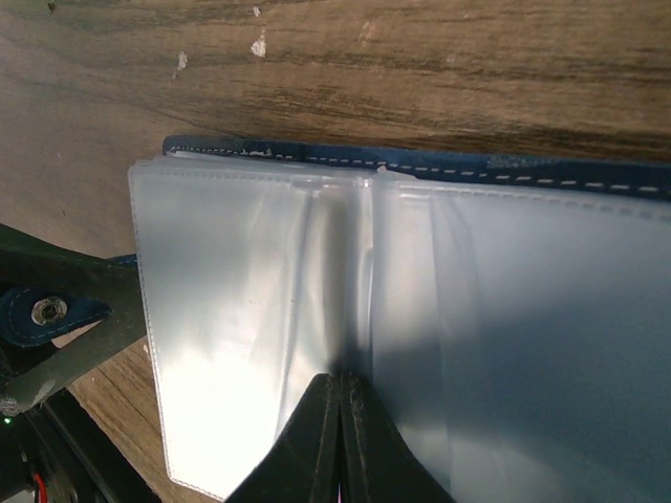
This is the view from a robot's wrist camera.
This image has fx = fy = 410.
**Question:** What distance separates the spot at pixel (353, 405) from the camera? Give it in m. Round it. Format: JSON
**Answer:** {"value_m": 0.08}

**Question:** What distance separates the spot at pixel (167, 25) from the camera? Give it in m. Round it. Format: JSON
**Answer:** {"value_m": 0.12}

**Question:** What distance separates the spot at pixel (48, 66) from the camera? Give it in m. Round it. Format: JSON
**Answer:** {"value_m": 0.18}

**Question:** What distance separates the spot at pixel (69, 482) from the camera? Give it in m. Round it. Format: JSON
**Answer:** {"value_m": 0.26}

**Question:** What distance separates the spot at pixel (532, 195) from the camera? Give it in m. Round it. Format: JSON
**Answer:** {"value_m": 0.06}

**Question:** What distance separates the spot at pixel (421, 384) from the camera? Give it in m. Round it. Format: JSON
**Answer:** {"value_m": 0.08}

